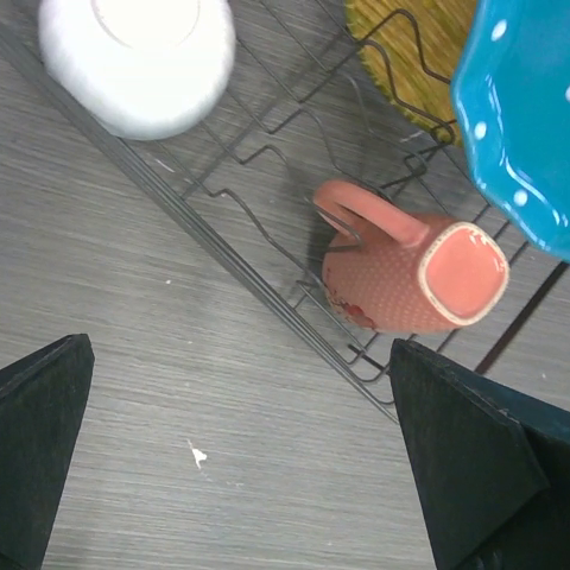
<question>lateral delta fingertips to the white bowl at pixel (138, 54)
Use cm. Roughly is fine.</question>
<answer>5 left</answer>
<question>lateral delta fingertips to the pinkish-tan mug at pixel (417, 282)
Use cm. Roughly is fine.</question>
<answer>9 right</answer>
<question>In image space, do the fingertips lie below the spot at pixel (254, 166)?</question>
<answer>yes</answer>
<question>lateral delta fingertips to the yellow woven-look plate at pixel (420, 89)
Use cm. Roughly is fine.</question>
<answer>13 right</answer>
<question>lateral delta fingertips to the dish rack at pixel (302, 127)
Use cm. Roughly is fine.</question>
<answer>4 right</answer>
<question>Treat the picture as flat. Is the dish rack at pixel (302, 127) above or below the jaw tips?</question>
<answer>above</answer>
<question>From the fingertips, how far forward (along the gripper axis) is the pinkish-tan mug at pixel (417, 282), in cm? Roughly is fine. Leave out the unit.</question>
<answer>9</answer>
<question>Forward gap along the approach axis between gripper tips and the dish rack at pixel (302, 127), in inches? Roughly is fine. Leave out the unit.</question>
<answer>10</answer>
